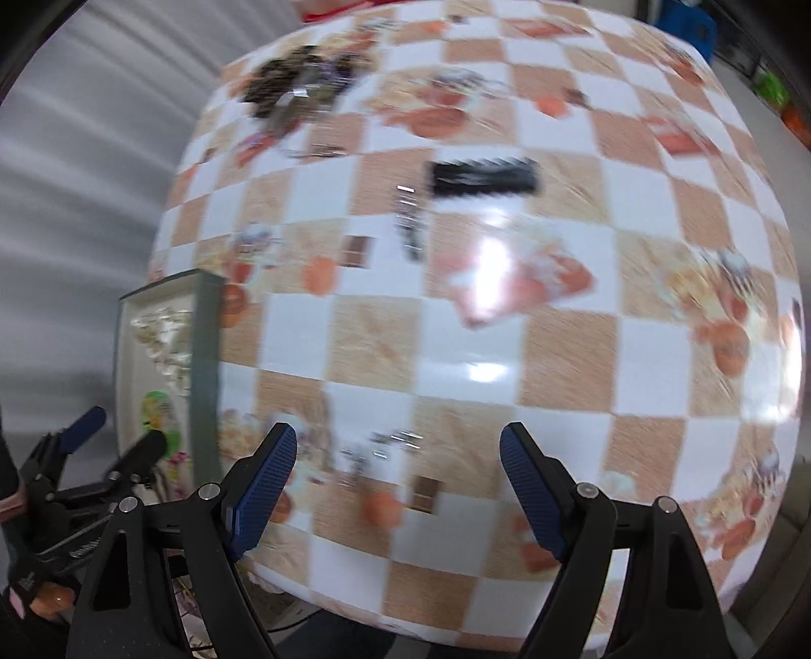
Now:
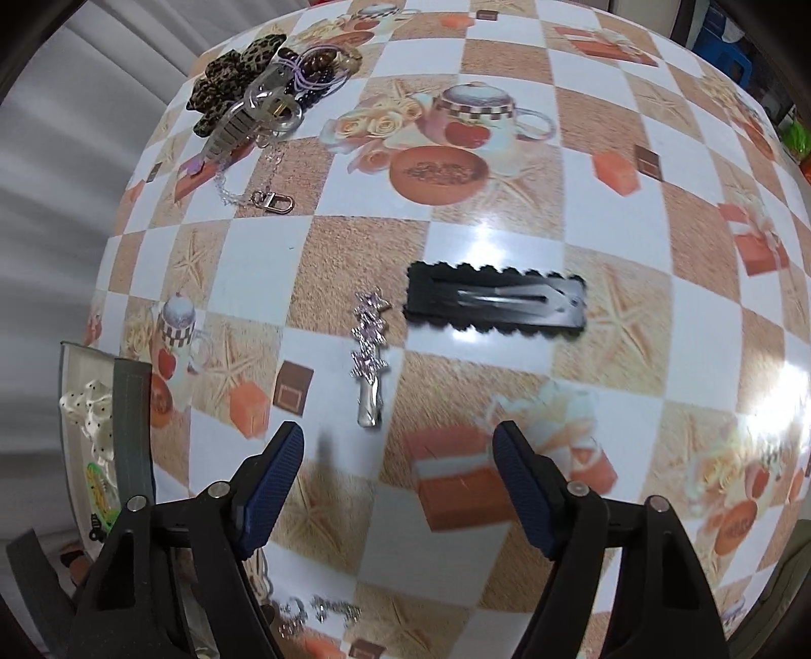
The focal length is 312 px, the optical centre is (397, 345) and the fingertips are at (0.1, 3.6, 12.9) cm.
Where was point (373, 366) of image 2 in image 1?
[412, 225]
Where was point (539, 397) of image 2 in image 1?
[523, 228]
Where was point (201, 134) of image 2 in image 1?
[260, 117]
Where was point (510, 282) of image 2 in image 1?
[491, 167]
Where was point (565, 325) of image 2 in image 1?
[528, 185]
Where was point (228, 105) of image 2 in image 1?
[279, 95]
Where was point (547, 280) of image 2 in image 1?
[514, 164]
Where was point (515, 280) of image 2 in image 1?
[493, 166]
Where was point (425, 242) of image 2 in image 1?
[436, 157]
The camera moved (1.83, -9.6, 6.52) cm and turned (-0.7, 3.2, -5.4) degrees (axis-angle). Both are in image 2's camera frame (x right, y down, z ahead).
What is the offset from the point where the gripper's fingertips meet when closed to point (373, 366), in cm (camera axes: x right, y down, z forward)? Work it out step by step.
In image 1: (412, 225)
Lens distortion: small
With the camera's turn undone = (412, 225) rotated by (0.7, -3.2, 5.4) degrees = (406, 222)
Disparity in y = 222 - 366 = -144 px
Pixels from centre = 222 - 345 = -123 px
Depth = (focal length · move down - pixels from centre · move ahead) / disparity = (312 · (-9.6) - (-123) · 6.52) / (-144) = (-2995.2 - (-801.96)) / (-144) = -2193.24 / (-144) = 15.2 cm
Right of the camera = (x - centre x) · depth / focal length = (373 - 397) · 15.2 / 312 = -1.2 cm
Down from the camera = (y - centre y) · depth / focal length = (366 - 345) · 15.2 / 312 = 1.0 cm
Offset = (right, down, depth) - fingertips = (-1.2, 1.0, 15.2) - (0.1, 3.6, 12.9) = (-1.3, -2.6, 2.3) cm
Between the fingers? no
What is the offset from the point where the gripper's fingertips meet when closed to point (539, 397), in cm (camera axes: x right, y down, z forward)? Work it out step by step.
In image 1: (523, 228)
Lens distortion: too large to triangulate
Estimated depth ≈ 12.5 cm
Right of the camera ≈ 6.2 cm
Down from the camera ≈ 2.3 cm
Offset = (right, down, depth) - fingertips = (6.2, 2.3, 12.5) - (0.1, 3.6, 12.9) = (6.1, -1.3, -0.4) cm
Between the fingers? no
